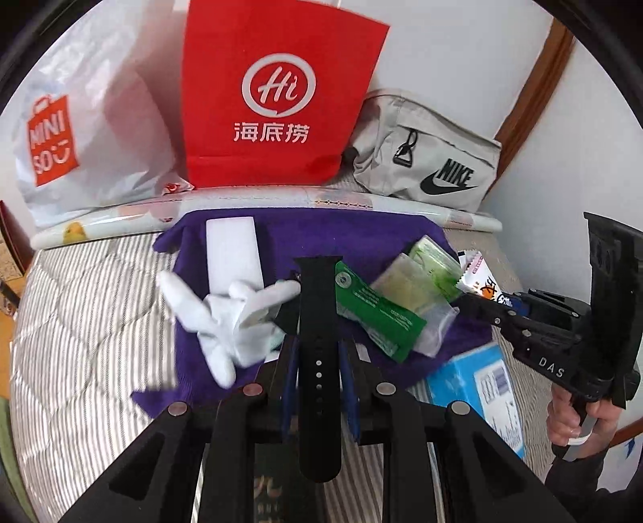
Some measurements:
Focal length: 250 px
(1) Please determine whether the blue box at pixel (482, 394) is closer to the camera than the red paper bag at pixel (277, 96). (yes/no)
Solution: yes
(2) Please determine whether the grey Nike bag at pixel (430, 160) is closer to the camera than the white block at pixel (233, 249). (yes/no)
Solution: no
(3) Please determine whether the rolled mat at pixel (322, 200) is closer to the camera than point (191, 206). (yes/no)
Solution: no
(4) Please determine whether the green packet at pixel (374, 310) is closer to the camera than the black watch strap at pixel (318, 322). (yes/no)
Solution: no
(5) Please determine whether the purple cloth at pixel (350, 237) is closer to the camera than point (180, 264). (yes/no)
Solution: no
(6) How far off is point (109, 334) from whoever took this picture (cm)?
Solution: approximately 18.2 cm
